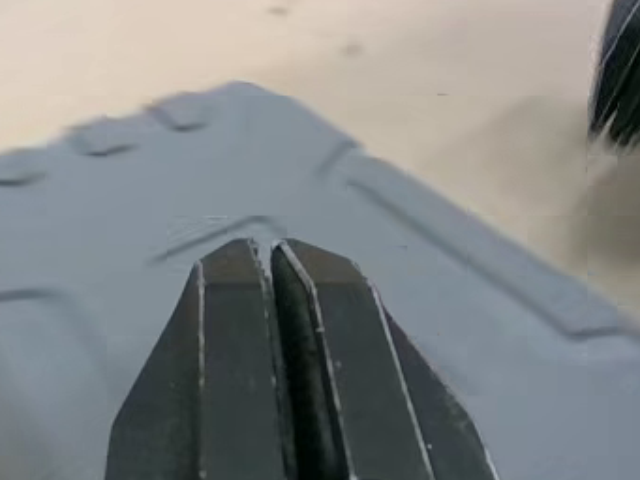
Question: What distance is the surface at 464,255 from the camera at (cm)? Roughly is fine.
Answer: 15 cm

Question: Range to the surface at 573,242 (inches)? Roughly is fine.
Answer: 9 in

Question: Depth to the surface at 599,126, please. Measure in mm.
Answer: 225 mm

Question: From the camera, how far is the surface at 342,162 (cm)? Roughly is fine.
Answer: 18 cm

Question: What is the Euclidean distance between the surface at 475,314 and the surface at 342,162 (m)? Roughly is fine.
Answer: 0.06 m

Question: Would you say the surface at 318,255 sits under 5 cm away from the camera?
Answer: no

